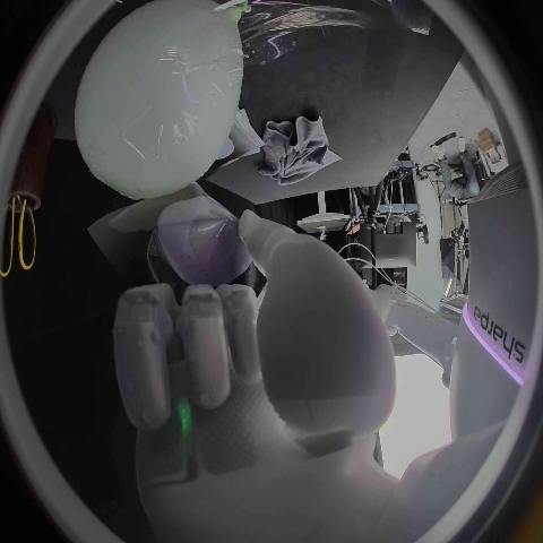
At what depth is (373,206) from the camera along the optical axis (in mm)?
647

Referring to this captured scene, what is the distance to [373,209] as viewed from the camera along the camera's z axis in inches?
25.17

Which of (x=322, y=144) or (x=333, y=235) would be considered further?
(x=333, y=235)

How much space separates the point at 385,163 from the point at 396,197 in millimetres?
1368

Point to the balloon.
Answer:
(158, 97)

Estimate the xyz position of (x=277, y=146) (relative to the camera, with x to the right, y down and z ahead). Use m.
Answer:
(0.024, -0.240, 0.320)

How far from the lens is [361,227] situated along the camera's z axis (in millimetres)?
1234

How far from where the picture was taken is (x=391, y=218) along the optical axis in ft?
3.61

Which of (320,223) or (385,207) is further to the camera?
(320,223)

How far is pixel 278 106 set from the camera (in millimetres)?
212

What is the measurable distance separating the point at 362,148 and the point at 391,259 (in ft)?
4.01

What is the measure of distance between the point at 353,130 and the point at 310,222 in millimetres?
1398

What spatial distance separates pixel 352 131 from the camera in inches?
10.25

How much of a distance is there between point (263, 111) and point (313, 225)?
1670 millimetres

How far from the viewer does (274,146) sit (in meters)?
0.32

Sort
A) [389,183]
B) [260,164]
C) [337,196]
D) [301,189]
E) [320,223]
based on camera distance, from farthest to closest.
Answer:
[337,196] → [320,223] → [389,183] → [301,189] → [260,164]

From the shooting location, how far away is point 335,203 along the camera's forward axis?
7.089 feet

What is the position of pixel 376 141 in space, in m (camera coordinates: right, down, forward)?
(0.272, -0.261, 0.273)
